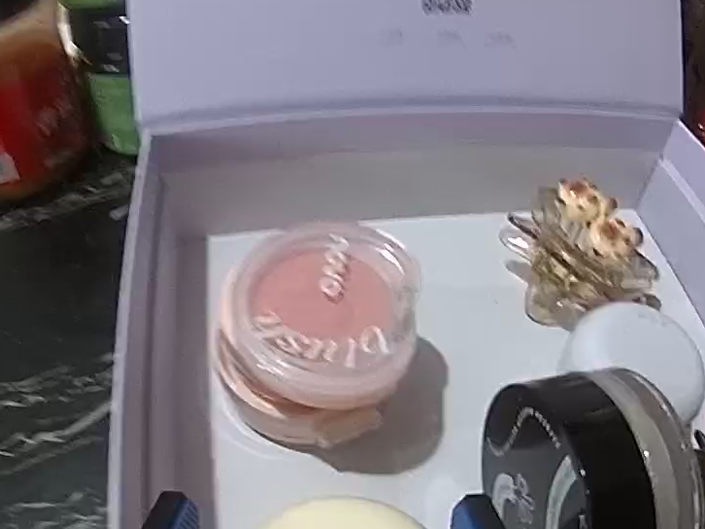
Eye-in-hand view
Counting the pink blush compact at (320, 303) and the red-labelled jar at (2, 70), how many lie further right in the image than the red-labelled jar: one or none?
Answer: one
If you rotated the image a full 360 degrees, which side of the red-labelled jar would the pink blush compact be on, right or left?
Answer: right
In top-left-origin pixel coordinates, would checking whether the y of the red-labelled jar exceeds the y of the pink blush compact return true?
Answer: no
